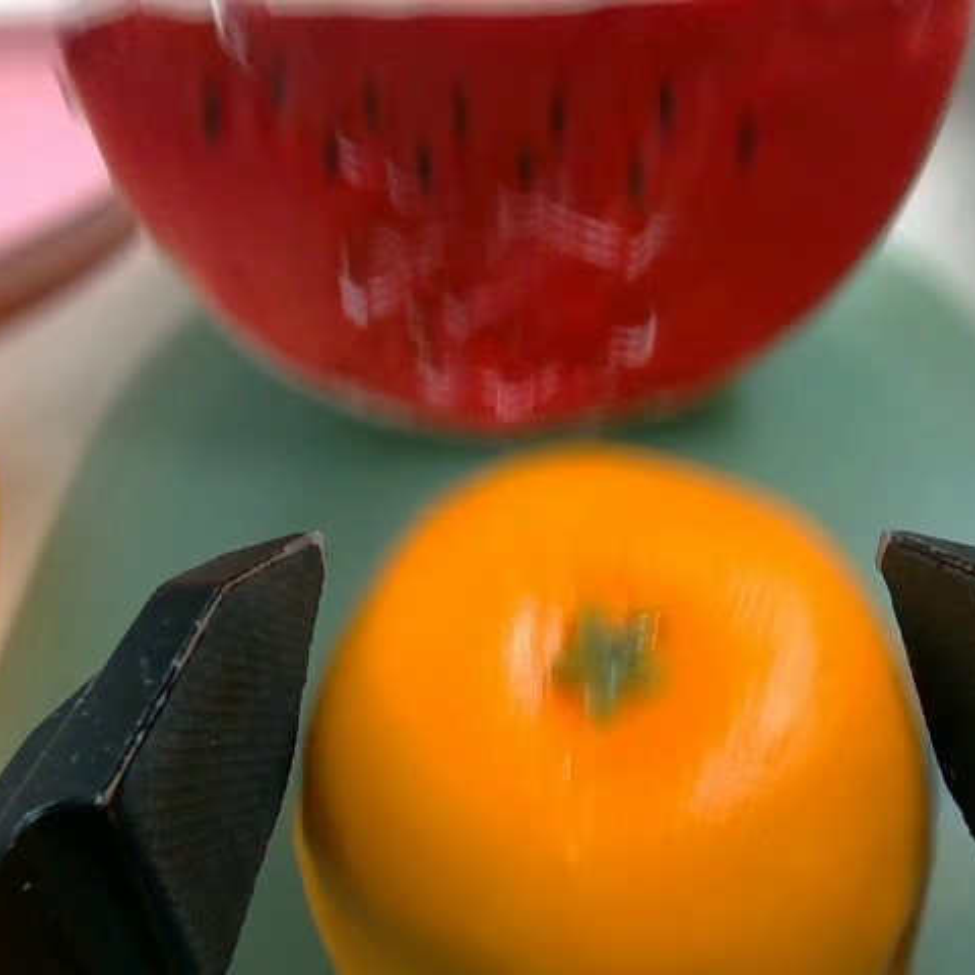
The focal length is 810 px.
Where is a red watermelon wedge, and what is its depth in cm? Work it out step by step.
Location: (482, 214)
Opposite edges: (143, 216), (888, 216)
Size in pixels = 888 - 143 = 745 px
Physical size ≈ 13.6 cm
Depth = focal length · physical size / size in pixels = 810 · 13.6 / 745 = 14.8 cm
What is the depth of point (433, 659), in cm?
7.7
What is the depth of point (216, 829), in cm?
7.0
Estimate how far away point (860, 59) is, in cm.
12.7
